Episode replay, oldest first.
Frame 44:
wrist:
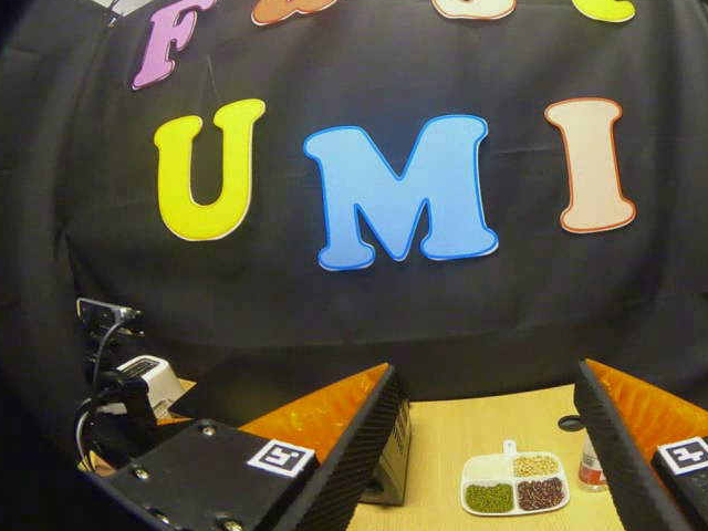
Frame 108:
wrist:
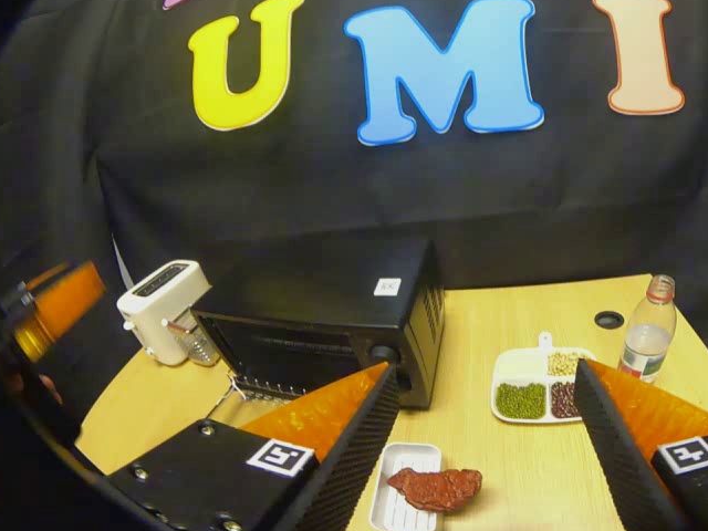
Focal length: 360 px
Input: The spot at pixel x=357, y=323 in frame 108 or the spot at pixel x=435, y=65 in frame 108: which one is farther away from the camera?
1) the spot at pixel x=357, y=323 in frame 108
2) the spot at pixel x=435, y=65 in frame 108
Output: 2
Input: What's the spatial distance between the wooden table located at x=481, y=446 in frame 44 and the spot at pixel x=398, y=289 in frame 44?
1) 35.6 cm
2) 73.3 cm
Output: 1
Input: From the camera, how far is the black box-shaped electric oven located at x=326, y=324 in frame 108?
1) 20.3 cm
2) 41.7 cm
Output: 2
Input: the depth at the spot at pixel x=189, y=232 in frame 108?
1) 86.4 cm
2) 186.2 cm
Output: 1
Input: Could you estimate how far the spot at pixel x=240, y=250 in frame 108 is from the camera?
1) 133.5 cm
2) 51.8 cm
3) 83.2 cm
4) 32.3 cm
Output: 3
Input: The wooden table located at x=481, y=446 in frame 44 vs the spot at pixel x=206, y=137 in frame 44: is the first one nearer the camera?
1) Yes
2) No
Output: 1
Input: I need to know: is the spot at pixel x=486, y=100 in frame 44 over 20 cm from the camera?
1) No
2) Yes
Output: 2
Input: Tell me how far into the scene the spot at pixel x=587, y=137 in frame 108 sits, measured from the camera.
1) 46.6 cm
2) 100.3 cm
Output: 1
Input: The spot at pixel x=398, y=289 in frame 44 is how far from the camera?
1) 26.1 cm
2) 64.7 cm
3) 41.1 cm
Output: 2
